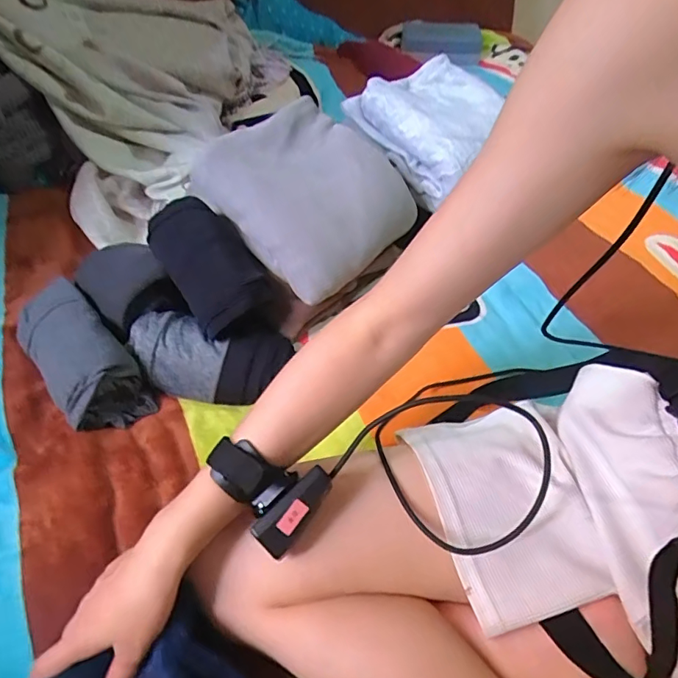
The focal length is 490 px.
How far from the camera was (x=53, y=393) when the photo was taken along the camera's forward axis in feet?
1.735

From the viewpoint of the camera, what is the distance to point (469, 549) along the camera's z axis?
377 millimetres

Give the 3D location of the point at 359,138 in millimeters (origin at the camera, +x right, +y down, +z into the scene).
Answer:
(30, -296, 720)

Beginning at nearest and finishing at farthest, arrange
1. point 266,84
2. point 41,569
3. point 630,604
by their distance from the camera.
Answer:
point 630,604
point 41,569
point 266,84

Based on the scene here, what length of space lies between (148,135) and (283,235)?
0.420 metres

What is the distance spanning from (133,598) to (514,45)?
1.635 m

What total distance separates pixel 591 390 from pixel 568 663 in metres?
0.227

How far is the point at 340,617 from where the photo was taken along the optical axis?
0.380m

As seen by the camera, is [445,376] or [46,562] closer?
[46,562]

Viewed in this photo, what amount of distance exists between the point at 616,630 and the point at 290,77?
3.809ft

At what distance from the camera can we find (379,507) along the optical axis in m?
0.421

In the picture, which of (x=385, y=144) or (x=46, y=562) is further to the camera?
(x=385, y=144)

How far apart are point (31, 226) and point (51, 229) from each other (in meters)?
0.038

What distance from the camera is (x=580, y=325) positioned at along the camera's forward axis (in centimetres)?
70.3

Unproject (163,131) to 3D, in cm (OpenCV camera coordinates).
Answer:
(-31.1, -36.7, 86.2)

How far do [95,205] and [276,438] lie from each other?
566mm

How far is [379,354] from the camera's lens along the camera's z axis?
0.371m

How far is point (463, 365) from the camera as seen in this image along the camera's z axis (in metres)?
0.676

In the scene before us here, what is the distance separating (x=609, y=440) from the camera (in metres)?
0.418

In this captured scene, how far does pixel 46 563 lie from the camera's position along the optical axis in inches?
17.52

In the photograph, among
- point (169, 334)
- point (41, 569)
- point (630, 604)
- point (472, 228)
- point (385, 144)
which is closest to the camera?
point (472, 228)

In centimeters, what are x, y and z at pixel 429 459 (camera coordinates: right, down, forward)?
(8.3, 11.1, 44.8)

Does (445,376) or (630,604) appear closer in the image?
(630,604)
